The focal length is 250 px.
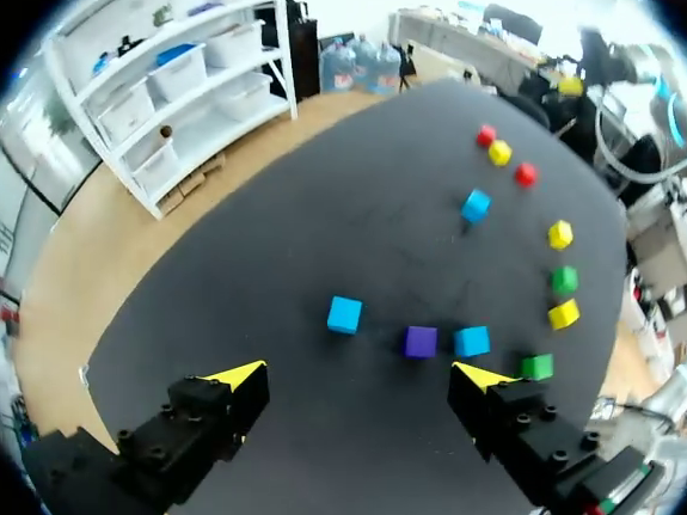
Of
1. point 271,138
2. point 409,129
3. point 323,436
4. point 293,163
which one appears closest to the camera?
point 323,436

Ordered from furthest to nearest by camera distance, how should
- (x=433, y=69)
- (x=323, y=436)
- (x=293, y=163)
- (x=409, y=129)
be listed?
1. (x=433, y=69)
2. (x=409, y=129)
3. (x=293, y=163)
4. (x=323, y=436)

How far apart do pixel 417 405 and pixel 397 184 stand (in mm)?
297

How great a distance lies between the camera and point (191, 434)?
4.8 centimetres

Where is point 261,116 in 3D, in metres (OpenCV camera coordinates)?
(-0.522, -0.886, 1.338)

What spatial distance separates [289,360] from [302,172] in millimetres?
266

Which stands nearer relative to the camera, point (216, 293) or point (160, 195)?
point (216, 293)

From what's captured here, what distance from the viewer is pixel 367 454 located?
0.203m

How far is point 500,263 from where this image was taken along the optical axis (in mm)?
300

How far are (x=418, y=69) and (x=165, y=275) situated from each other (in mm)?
1509

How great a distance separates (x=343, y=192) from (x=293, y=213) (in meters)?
0.076

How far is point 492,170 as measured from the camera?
1.253 ft

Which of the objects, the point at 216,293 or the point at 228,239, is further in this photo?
the point at 228,239

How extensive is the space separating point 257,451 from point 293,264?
225mm

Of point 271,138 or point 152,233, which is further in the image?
point 271,138

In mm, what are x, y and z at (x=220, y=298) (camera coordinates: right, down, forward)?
(-152, 48, 281)

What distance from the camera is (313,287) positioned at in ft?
0.944

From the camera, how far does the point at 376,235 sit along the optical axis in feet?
1.042

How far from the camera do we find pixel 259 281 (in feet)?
0.953

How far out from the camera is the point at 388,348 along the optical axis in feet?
0.843

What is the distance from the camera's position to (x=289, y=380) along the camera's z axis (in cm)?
24.2

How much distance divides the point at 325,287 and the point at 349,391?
12.0cm

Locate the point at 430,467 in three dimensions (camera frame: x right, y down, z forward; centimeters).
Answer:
(9.3, 23.1, 19.2)
